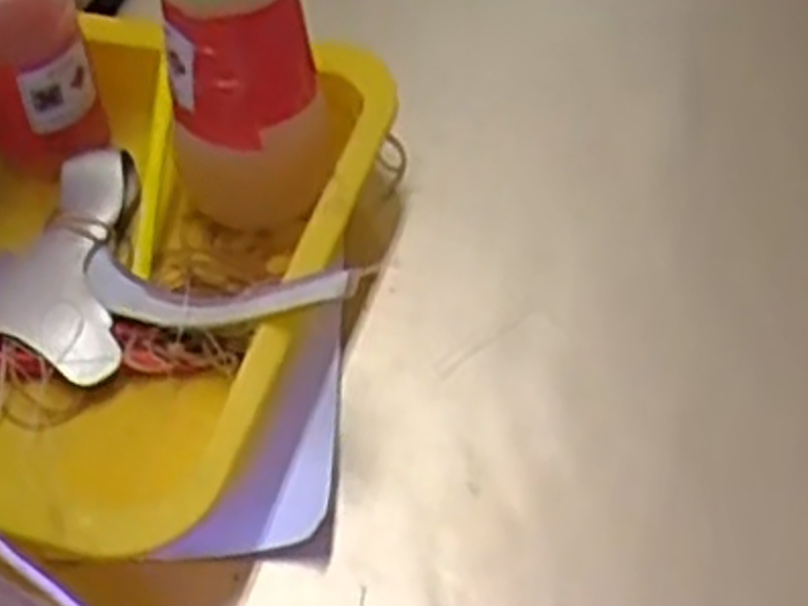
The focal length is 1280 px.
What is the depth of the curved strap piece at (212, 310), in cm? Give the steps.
Opposite edges: (84, 275), (354, 295)
True size ≈ 10.2 cm
Size in the image = √((354 − 84)² + (295 − 275)²) = 271 px
Distance from the camera = focal length × true size ÷ size in the image = 1280 × 10.2 ÷ 271 = 48.2 cm
